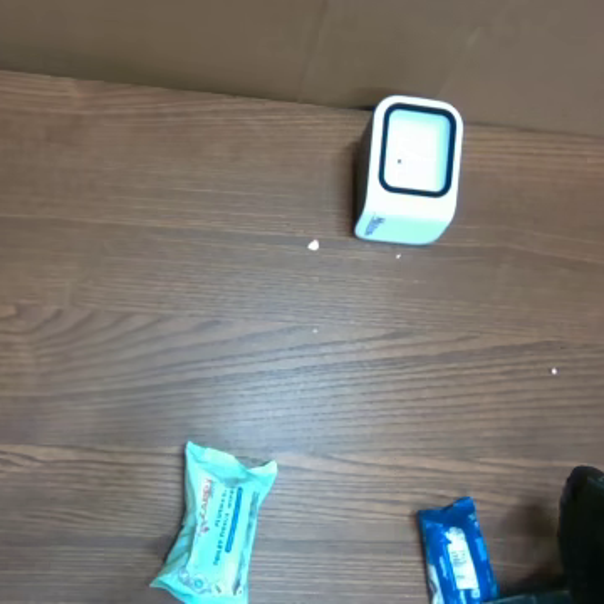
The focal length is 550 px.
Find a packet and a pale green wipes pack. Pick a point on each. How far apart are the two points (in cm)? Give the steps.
Packet: pixel (460, 577), depth ≈ 45.7 cm
Pale green wipes pack: pixel (203, 577), depth ≈ 41.7 cm
Gap across the image ≈ 21.3 cm
Depth gap = 45.7 − 41.7 = 4.0 cm
Total distance = √(gap across the image² + depth gap²) = √(21.3² + 4.0²) = 21.7 cm
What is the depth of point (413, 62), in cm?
54.7
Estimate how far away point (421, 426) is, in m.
0.516
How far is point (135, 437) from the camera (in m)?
0.476
